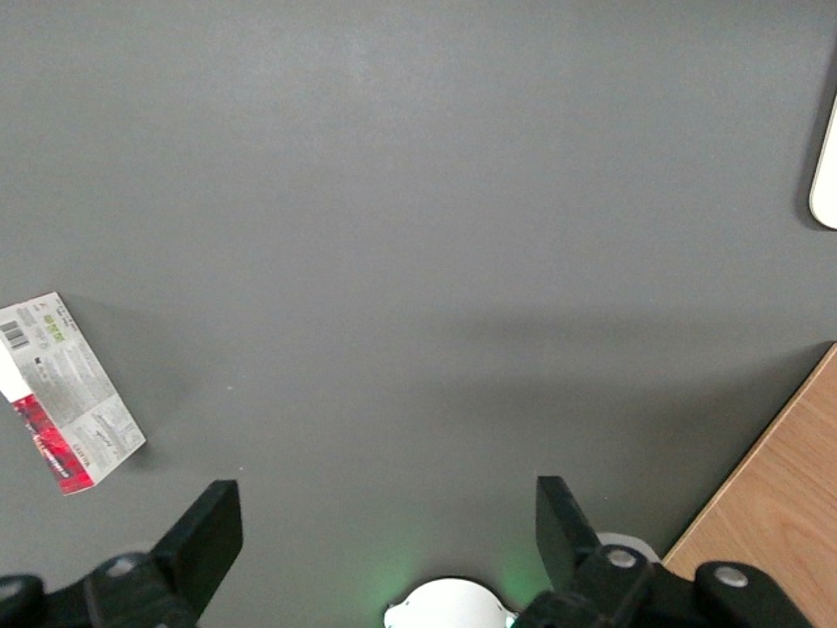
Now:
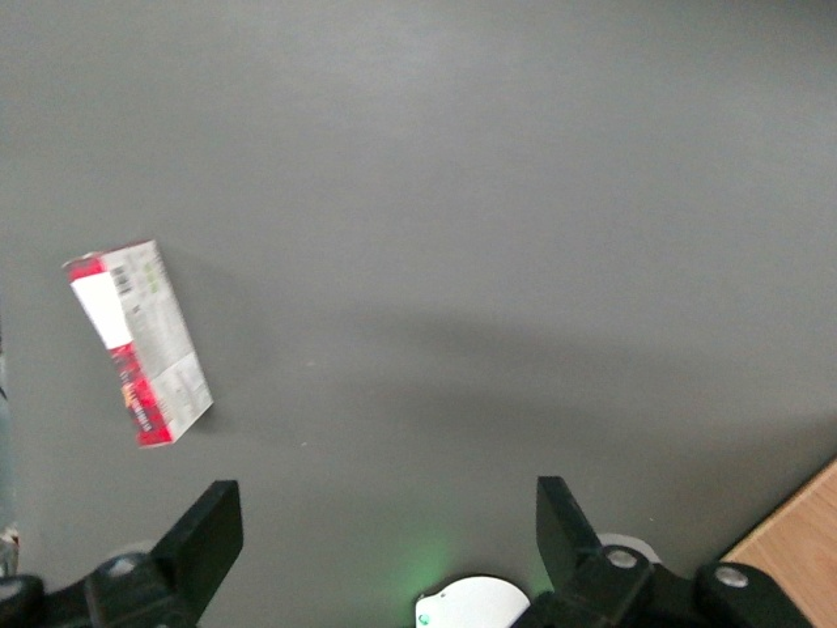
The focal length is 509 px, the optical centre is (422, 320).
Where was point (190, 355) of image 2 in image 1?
[112, 397]
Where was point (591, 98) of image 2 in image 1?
[444, 76]
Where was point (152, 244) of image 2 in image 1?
[52, 296]
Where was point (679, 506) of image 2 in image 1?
[632, 480]
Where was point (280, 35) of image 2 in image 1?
[128, 71]
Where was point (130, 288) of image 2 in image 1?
[25, 341]
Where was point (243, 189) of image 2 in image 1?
[128, 227]
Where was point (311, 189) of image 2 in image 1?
[191, 216]
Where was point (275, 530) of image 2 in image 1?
hidden
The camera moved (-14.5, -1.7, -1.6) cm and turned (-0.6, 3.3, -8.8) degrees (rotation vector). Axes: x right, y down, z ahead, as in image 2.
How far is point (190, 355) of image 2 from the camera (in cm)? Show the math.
Same point in image 1: (112, 397)
Lens distortion: small
With the camera's turn undone = (112, 397) rotated by (0.6, -3.3, 8.8) degrees = (63, 342)
Disparity in x = 63 - 190 = -127 px
Pixels from centre = 63 - 422 = -359 px
Depth = (focal length * move right - pixels from centre * move ahead) / disparity = (509 * (-14.5) - (-359) * (-1.6)) / (-127) = (-7380.5 - 574.4) / (-127) = -7954.9 / (-127) = 62.6 cm
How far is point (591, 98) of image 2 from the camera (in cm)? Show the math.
Same point in image 1: (444, 76)
Lens distortion: small
With the camera's turn undone = (444, 76) rotated by (0.6, -3.3, 8.8) degrees = (452, 74)
Disparity in x = 452 - 591 = -139 px
Pixels from centre = 452 - 422 = 30 px
Depth = (focal length * move right - pixels from centre * move ahead) / disparity = (509 * (-14.5) - 30 * (-1.6)) / (-139) = (-7380.5 - (-48)) / (-139) = -7332.5 / (-139) = 52.8 cm
